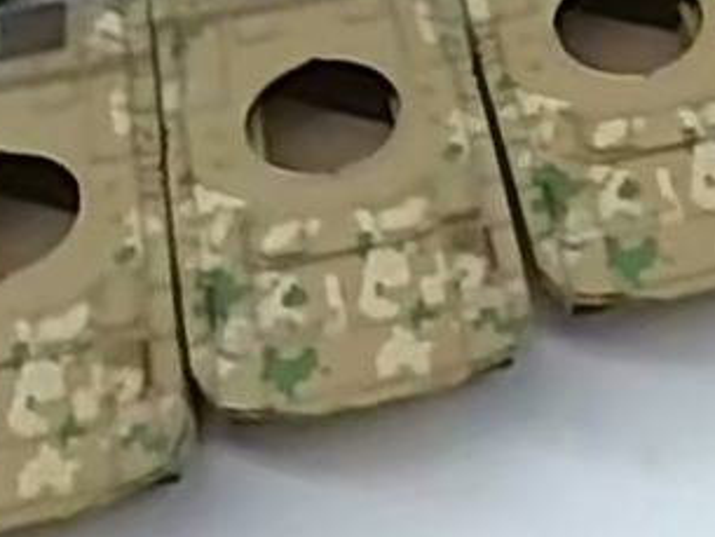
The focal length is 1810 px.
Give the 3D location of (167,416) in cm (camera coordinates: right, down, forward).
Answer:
(-2.7, 2.1, 26.7)

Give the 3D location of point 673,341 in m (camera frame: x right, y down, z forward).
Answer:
(0.049, 0.011, 0.278)

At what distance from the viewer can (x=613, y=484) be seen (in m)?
0.27

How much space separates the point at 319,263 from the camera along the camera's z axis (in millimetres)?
276

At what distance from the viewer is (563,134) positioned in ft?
0.93

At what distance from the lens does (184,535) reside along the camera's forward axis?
0.902 ft

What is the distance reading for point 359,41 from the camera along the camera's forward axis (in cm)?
30.3

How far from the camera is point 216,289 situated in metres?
0.28

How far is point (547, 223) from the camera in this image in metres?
0.27

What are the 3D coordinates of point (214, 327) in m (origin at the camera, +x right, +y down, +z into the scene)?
(-0.020, 0.009, 0.273)

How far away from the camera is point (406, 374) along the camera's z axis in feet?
0.87

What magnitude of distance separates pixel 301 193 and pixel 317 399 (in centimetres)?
3.6

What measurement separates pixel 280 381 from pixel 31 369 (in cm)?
3.6

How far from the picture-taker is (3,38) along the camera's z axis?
0.31 metres

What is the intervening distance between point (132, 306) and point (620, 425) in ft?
0.24

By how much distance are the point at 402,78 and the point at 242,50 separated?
0.03 m
